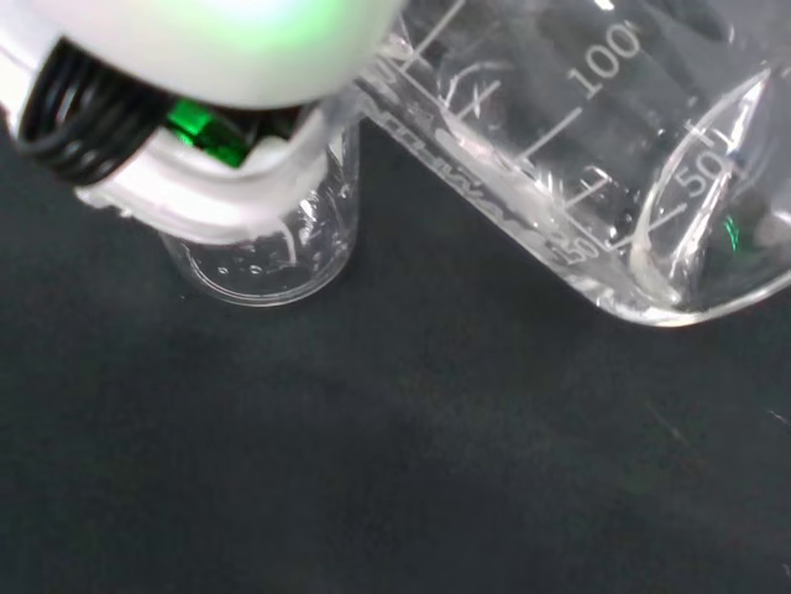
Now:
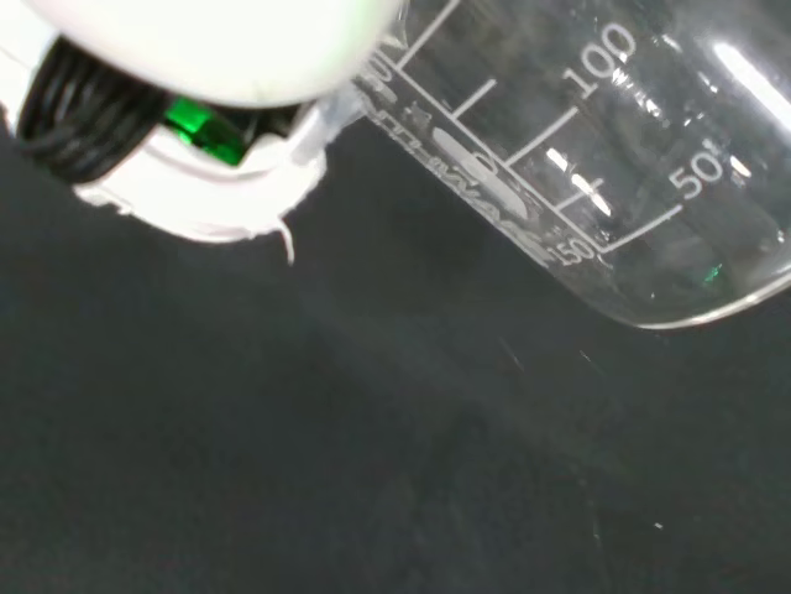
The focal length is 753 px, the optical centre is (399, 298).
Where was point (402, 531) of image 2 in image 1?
out of view
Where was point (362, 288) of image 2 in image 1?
[455, 367]
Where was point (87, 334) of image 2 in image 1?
[138, 458]
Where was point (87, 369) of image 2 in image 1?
[138, 498]
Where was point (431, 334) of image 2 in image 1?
[552, 412]
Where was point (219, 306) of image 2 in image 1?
[284, 408]
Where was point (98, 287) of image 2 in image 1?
[150, 404]
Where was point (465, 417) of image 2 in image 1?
[615, 515]
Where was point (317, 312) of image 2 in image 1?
[400, 401]
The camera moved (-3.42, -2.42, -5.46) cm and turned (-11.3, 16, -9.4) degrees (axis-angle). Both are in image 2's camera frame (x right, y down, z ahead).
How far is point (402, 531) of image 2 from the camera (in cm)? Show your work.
Same point in image 1: out of view, so can't triangulate
Depth ≈ 26.9 cm
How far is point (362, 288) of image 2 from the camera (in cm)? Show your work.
Same point in image 1: (455, 367)
Lens distortion: small
Without the rotation = (455, 367) rotated by (11.3, -16, 9.4) degrees = (243, 208)
Disparity in x = 243 − 362 = -119 px
Pixels from centre = 243 − 399 = -156 px
Depth = (focal length × move right − pixels from centre × move ahead) ÷ disparity = (753 × (-3.42) − (-156) × (-5.46)) ÷ (-119) = (-2575.26 − 851.76) ÷ (-119) = -3427.02 ÷ (-119) = 28.8 cm
